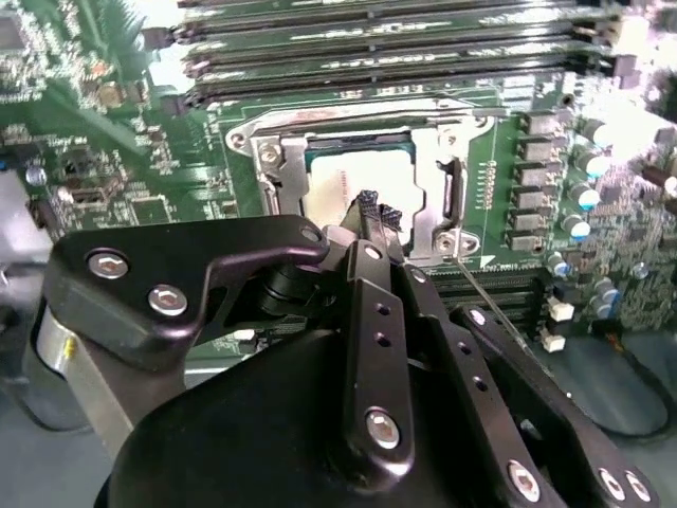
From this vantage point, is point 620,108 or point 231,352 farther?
point 231,352

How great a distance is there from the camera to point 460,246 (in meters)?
0.188

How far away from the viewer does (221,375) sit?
0.070 metres

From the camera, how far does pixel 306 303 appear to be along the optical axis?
4.36 inches

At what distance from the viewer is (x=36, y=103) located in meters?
0.158

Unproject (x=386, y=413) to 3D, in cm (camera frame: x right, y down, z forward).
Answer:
(0.8, 2.5, 6.5)

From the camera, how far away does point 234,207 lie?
0.181 m

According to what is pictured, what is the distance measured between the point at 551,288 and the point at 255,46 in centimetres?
15.8

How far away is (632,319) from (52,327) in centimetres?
24.7

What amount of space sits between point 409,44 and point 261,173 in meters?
0.072

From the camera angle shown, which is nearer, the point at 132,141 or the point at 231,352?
the point at 132,141

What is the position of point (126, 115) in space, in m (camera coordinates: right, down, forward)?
(-0.081, -0.052, 0.160)

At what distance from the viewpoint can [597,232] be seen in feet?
0.610

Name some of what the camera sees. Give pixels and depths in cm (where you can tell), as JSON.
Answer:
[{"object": "thin wire locking lever", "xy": [491, 301]}, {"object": "cpu cover", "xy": [452, 191], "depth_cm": 17.2}]

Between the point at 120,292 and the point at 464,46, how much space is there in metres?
0.135

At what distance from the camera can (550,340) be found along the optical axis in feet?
0.652

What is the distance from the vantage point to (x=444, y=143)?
16.0 cm

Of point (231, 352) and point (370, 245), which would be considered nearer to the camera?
point (370, 245)
